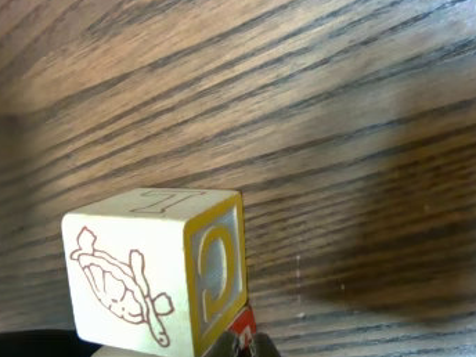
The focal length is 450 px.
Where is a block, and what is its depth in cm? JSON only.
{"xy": [154, 241], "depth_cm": 8.7}
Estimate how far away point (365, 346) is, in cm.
10.6
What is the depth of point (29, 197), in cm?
13.9
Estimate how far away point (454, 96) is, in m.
0.088
